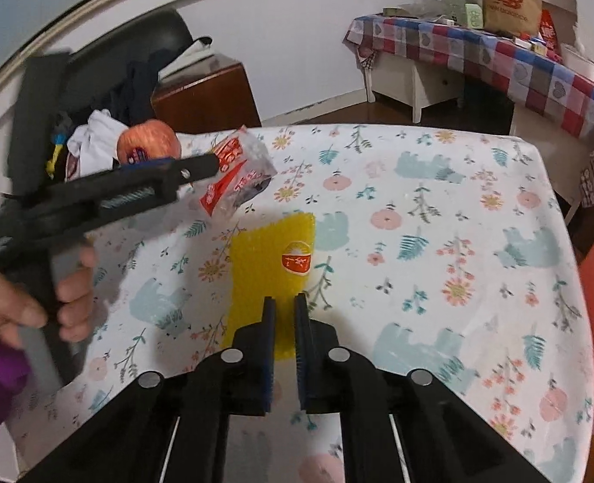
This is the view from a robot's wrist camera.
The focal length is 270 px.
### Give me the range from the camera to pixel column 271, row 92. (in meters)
1.167 m

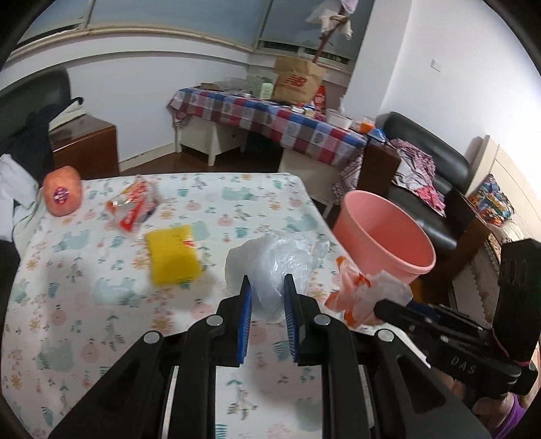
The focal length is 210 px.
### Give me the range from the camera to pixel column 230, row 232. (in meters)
0.283 m

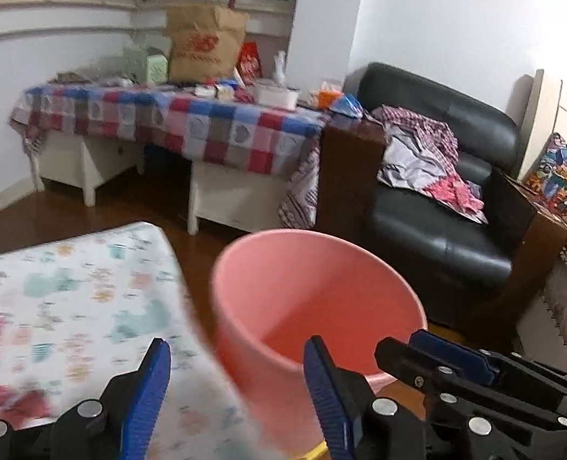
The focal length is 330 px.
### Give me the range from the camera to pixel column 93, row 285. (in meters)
0.302 m

